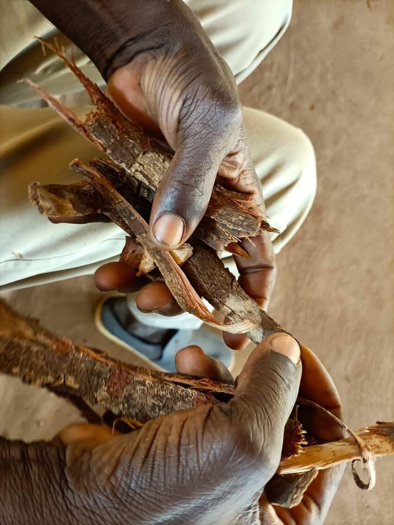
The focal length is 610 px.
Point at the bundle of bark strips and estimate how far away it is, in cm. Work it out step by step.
Pixel: (133, 211)
Edge pixels: (26, 79), (272, 331)
Size in pixels = sqrt((272 - 26)^2 + (331 - 79)^2) = 352 px
Real size: about 16.8 cm
Distance = focal length * real size / size in pixels = 610 * 16.8 / 352 = 29.1 cm
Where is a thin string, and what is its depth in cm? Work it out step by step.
Pixel: (359, 442)
Edge pixels: (303, 397), (375, 481)
Size in pixels = sqrt((375 - 303)^2 + (481 - 397)^2) = 111 px
Real size: about 4.6 cm
Distance = focal length * real size / size in pixels = 610 * 4.6 / 111 = 25.3 cm
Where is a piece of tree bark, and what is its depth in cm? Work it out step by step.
Pixel: (151, 158)
Edge pixels: (25, 79), (256, 234)
Size in pixels = sqrt((256 - 25)^2 + (234 - 79)^2) = 278 px
Real size: about 12.8 cm
Distance = focal length * real size / size in pixels = 610 * 12.8 / 278 = 28.1 cm
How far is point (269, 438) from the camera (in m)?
0.228
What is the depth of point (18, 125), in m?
0.310
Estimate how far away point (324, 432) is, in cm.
28.2
